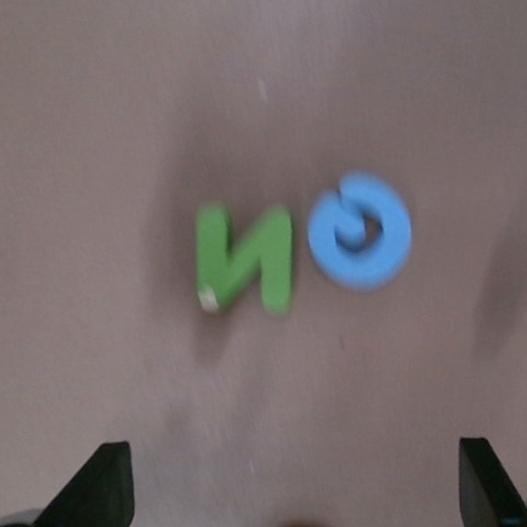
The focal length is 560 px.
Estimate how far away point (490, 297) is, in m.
0.183
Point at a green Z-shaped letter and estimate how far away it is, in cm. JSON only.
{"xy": [225, 272], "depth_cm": 17.5}
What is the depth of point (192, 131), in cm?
17.5
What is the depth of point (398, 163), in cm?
17.6
